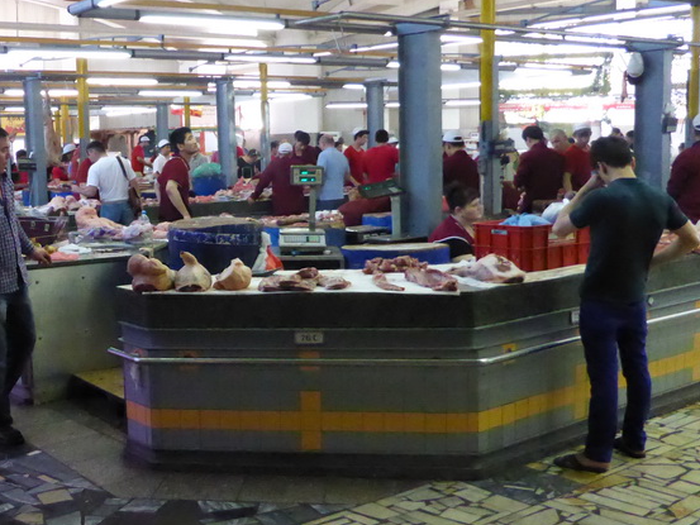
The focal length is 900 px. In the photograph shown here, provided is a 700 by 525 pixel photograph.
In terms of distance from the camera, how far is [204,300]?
16.3 ft

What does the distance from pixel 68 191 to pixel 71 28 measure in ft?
26.5

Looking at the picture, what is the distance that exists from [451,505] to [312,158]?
8932mm

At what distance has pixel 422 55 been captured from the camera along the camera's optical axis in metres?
7.73

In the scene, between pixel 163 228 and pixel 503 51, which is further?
pixel 503 51

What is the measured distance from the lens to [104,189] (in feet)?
33.6

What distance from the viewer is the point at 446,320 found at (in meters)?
4.92

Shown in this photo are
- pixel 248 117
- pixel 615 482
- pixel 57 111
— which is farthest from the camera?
pixel 248 117

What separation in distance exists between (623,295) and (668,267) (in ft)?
3.91

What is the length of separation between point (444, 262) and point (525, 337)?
1309 mm

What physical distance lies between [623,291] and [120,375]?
3.73 meters

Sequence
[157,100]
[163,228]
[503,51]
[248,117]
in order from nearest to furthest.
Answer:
[163,228] < [503,51] < [157,100] < [248,117]

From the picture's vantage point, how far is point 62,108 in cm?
2588

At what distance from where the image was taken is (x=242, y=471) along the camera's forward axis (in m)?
5.08

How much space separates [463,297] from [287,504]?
144 centimetres

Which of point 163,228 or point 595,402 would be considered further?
point 163,228

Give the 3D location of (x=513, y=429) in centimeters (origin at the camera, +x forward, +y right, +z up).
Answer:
(523, 92, -95)

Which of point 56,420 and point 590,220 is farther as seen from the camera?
point 56,420

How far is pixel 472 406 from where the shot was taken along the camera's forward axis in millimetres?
4997

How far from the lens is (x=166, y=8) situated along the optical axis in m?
7.13

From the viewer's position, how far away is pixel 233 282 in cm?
513

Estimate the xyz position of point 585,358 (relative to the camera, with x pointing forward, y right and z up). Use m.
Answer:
(5.39, 1.36, -0.56)

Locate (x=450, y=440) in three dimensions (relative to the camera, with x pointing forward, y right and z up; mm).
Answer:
(5026, 542, -985)
